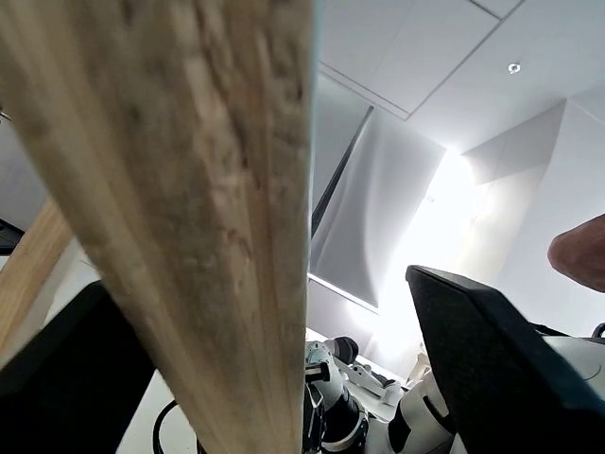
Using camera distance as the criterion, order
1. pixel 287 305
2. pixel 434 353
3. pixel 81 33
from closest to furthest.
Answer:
pixel 81 33 → pixel 287 305 → pixel 434 353

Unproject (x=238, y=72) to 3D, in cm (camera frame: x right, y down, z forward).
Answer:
(-0.8, -2.1, 3.5)

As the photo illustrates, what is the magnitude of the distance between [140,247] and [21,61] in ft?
0.090

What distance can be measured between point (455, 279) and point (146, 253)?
72 millimetres

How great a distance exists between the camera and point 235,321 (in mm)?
62

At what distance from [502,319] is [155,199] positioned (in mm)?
70

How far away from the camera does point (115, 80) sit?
0.034 meters

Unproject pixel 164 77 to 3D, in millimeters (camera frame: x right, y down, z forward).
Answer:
(-17, -20, 35)

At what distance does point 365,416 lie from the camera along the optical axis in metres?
0.365

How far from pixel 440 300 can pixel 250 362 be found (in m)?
0.053

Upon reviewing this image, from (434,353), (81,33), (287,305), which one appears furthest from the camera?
(434,353)

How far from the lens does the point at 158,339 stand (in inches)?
2.60

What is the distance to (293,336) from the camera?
68 millimetres

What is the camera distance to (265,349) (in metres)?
0.069

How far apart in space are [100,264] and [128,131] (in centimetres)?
2.7

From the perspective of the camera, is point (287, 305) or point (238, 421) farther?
point (238, 421)

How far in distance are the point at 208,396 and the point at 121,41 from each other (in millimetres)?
79

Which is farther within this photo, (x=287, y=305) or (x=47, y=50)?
(x=287, y=305)

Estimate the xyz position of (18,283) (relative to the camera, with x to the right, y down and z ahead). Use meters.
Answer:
(-0.197, 0.025, 0.197)

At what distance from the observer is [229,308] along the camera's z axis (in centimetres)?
6.0

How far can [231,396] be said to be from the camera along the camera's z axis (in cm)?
7.9

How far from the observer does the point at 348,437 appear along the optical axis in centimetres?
33.6

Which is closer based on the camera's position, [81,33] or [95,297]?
[81,33]
